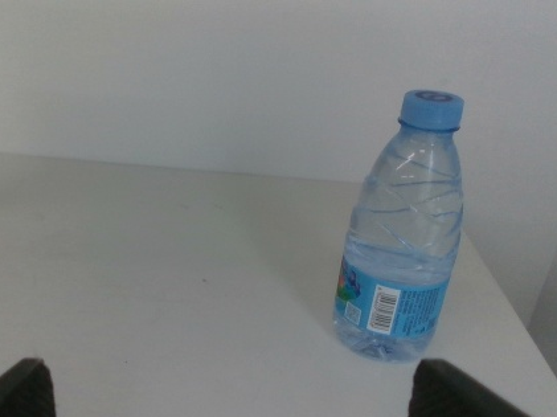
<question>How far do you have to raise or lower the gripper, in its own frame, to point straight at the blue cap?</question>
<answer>up: 2.5 cm</answer>
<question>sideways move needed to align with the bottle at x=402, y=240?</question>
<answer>right: 10.8 cm</answer>
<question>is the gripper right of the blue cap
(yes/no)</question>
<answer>no</answer>
